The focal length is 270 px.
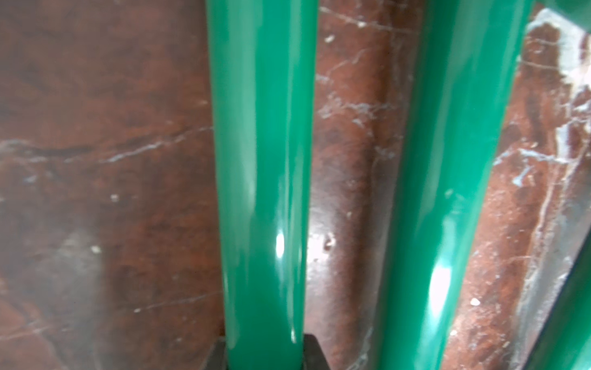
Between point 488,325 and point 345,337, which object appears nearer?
point 345,337

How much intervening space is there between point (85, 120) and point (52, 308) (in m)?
0.051

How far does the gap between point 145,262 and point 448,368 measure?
0.155 meters

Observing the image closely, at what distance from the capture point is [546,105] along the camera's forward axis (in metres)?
0.120

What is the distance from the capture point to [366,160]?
9.6cm

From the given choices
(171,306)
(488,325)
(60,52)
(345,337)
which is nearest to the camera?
(60,52)

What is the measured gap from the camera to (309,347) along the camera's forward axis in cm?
8.4

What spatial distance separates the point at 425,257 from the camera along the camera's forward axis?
8.2 centimetres

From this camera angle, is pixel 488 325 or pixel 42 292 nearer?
pixel 42 292

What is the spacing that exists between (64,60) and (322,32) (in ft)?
0.216

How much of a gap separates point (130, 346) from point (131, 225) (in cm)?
4.0

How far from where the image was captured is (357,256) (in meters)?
0.105

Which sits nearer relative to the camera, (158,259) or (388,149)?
(158,259)

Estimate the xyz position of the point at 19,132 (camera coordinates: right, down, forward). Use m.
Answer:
(-0.066, -0.012, 0.058)

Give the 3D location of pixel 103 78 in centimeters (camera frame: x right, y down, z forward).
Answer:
(-4.7, -2.4, 6.2)

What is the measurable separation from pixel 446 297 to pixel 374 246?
28 millimetres

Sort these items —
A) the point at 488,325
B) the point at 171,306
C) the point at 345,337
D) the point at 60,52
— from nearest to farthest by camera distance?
the point at 60,52 → the point at 171,306 → the point at 345,337 → the point at 488,325

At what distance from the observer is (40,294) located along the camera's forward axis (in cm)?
6.7

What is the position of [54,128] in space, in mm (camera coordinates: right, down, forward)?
(-59, -13, 61)

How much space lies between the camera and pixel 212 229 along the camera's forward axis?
0.267 feet

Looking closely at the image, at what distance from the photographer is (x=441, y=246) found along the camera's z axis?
0.080 m

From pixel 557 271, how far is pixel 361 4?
0.166 metres

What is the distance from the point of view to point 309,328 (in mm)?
106
